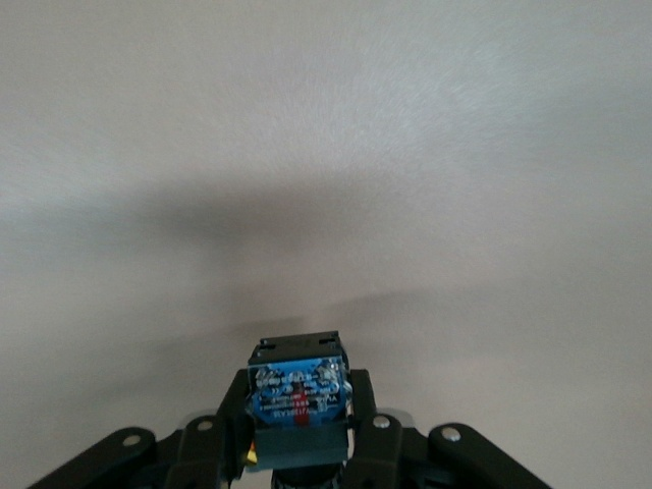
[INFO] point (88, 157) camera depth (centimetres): 17.3
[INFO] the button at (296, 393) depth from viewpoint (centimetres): 13.1
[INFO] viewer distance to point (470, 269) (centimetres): 18.7
